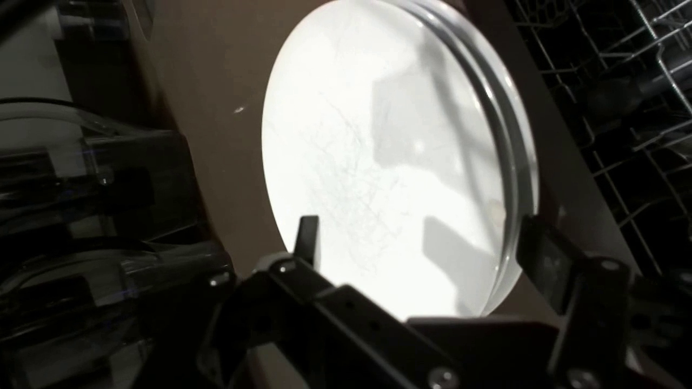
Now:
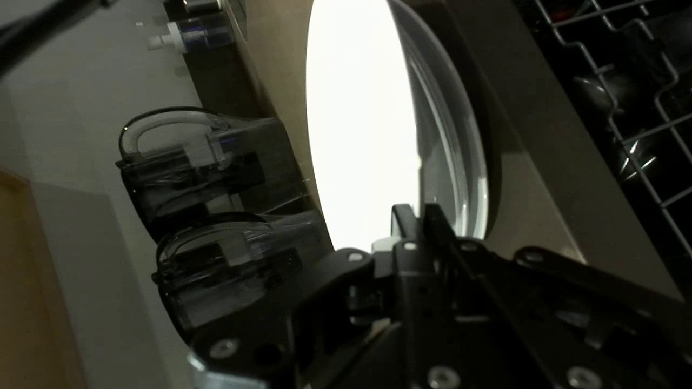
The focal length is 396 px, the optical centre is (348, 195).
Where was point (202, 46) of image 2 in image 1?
[84, 36]
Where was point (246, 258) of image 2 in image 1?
[119, 297]
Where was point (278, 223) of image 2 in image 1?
[168, 254]
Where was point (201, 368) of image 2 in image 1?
on the gripper
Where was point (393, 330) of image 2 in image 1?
on the gripper
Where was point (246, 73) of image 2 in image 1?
[139, 77]
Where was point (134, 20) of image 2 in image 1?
out of view
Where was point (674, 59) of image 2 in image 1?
[587, 128]
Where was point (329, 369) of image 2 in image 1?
on the gripper
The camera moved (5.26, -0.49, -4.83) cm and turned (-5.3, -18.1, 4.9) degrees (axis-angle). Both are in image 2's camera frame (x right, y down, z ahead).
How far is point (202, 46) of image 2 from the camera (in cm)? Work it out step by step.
Match in image 1: (84, 36)
Lens distortion: small
Corrected for the turn = (84, 36) rotated by (5.3, 18.1, -4.9) degrees = (220, 34)
Shift in x = 220 - 202 = 18 px
Pixels from centre = 220 - 348 = -128 px
Depth = (focal length * move right - pixels from centre * move ahead) / shift = (396 * 5.26 - (-128) * (-4.83)) / 18 = (2082.96 - 618.24) / 18 = 1464.72 / 18 = 81.4 cm
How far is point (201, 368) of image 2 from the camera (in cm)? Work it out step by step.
Match in image 1: it moves with the camera, so can't triangulate
Depth by eye ≈ 7.8 cm
